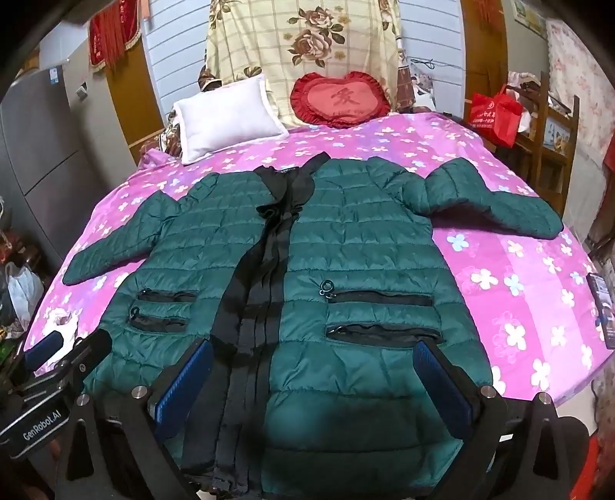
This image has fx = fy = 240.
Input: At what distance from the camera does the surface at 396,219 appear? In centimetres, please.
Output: 32.2
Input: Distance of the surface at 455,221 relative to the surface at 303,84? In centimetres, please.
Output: 98.5
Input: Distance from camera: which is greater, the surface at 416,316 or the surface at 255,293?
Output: surface at 255,293
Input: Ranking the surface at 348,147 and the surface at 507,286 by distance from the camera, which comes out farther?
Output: surface at 348,147
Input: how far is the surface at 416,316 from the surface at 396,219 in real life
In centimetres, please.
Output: 16.5
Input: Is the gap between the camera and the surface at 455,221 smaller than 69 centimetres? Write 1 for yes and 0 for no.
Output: 1
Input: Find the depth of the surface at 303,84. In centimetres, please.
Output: 85.4
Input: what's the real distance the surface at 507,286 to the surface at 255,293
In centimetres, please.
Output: 33.3
